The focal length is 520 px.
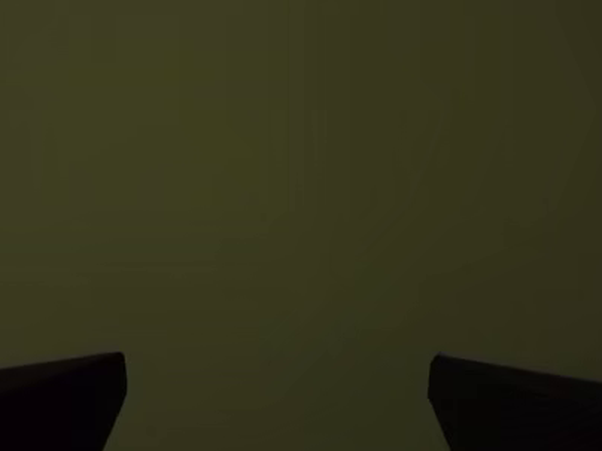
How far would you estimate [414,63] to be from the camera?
48.9 cm

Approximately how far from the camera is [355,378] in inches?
19.16

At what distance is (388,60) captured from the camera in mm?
494

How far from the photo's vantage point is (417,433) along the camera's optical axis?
0.474 m

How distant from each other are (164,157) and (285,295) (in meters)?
0.191

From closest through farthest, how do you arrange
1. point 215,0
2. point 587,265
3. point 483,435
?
point 483,435 → point 587,265 → point 215,0

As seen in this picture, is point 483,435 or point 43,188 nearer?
point 483,435

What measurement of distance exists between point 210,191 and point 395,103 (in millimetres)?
204

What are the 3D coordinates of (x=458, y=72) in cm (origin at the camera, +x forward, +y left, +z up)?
(48.1, -15.7, 15.3)

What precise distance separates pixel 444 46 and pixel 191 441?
0.488 meters

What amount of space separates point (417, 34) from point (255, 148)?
20.3 cm

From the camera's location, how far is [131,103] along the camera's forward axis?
0.535 metres

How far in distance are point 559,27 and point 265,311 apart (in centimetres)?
42.7

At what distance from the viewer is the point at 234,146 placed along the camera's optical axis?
0.514 meters

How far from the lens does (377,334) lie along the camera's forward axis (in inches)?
19.08

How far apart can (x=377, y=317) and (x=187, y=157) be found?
25.1 centimetres

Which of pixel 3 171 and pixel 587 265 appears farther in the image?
pixel 3 171

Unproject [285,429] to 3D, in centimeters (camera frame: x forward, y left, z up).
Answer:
(49.5, 1.5, -20.7)

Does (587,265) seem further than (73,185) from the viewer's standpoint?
No

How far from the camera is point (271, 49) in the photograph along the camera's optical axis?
0.514 metres

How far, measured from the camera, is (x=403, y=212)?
1.590 ft

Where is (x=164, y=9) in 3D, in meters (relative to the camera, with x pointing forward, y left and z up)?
(0.536, 0.152, 0.247)

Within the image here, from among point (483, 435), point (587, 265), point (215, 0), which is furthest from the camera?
point (215, 0)
